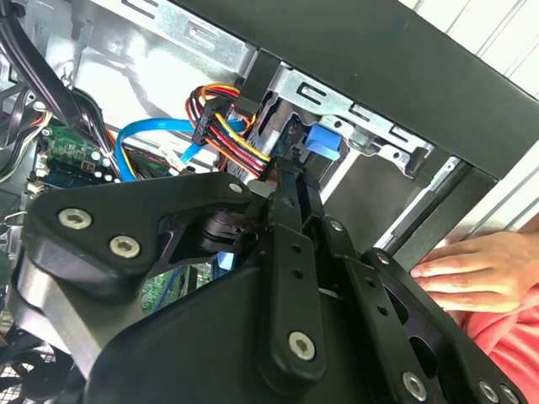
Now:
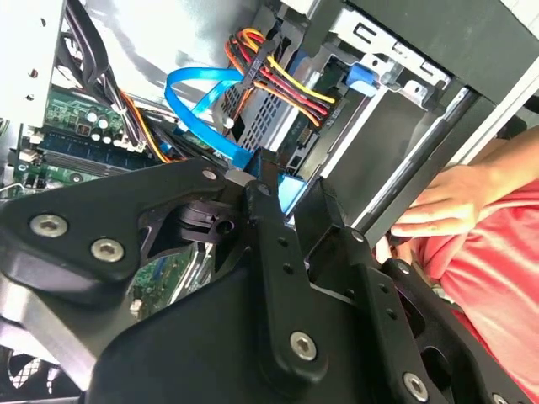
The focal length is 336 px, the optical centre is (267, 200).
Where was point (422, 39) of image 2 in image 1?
[383, 101]
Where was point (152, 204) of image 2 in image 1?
on the gripper
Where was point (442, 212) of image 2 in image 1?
[479, 283]
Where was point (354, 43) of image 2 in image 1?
[300, 103]
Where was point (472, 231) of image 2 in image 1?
[528, 307]
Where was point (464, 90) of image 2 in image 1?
[454, 160]
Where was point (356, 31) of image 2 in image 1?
[301, 91]
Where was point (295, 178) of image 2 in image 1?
hidden
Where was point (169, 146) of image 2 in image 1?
hidden
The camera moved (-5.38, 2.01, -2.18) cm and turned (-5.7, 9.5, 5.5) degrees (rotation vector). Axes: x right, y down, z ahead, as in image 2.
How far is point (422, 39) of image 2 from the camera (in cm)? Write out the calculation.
In image 1: (383, 101)
Lens distortion: small
Without the rotation = (383, 101) rotated by (5.7, -9.5, -5.5) degrees = (315, 60)
Shift in x = 315 - 422 = -107 px
Pixels from centre = 315 - 267 = 48 px
Depth = (focal length · move right - pixels from centre · move ahead) / shift = (336 · (-5.38) - 48 · (-2.18)) / (-107) = (-1807.68 - (-104.64)) / (-107) = -1703.04 / (-107) = 15.9 cm
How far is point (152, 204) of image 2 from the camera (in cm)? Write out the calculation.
In image 1: it moves with the camera, so can't triangulate
Depth by eye ≈ 8.4 cm
